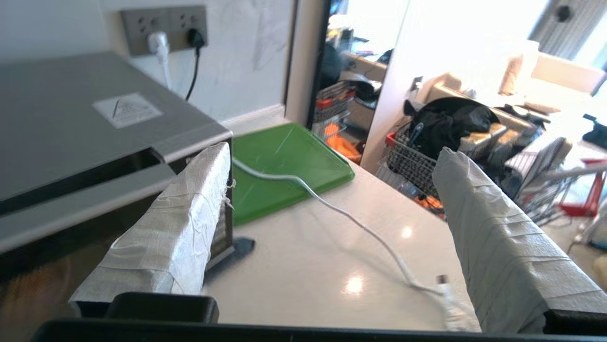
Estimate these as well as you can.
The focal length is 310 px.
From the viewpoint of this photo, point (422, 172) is 1.14 metres away.
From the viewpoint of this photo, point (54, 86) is 0.43 metres away.
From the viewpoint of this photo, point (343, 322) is 0.51 metres away.
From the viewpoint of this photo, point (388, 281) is 0.60 metres away.
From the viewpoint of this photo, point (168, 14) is 0.58 metres away.
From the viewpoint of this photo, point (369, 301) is 0.56 metres away.
